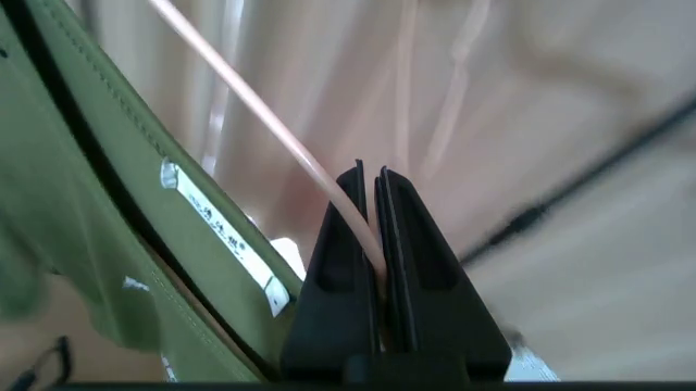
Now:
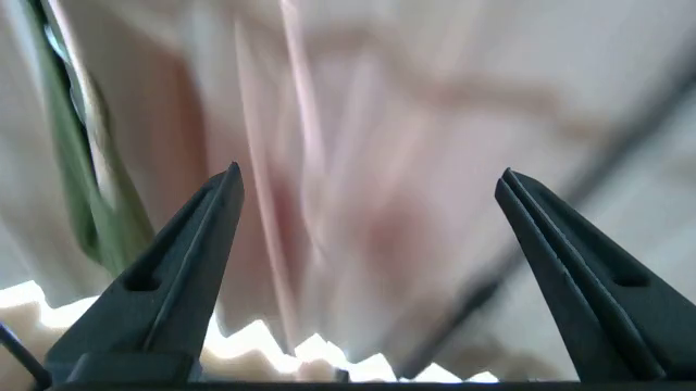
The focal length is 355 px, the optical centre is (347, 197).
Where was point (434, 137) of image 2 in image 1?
[517, 84]
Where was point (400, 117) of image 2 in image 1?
[495, 57]
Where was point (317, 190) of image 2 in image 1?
[397, 107]
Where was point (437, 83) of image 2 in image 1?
[540, 32]
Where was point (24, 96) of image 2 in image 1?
out of view
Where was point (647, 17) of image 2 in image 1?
out of view
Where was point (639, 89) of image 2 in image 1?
out of view
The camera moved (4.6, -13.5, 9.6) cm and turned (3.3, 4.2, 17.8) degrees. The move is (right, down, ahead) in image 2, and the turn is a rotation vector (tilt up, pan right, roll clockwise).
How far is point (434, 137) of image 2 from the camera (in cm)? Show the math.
Match in image 1: (517, 84)
Lens distortion: small
With the camera's turn undone = (517, 84) rotated by (-3.3, -4.2, -17.8) degrees = (446, 68)
Parallax in y = 68 - 137 = -69 px
Pixels from centre = 68 - 197 = -129 px
Depth = (focal length * move down - pixels from centre * move ahead) / parallax = (355 * (-13.5) - (-129) * 9.6) / (-69) = (-4792.5 - (-1238.4)) / (-69) = -3554.1 / (-69) = 51.5 cm
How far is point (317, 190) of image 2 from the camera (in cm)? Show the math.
Match in image 1: (397, 107)
Lens distortion: small
With the camera's turn undone = (397, 107) rotated by (-3.3, -4.2, -17.8) degrees = (344, 122)
Parallax in y = 122 - 190 = -68 px
Pixels from centre = 122 - 197 = -75 px
Depth = (focal length * move down - pixels from centre * move ahead) / parallax = (355 * (-13.5) - (-75) * 9.6) / (-68) = (-4792.5 - (-720)) / (-68) = -4072.5 / (-68) = 59.9 cm
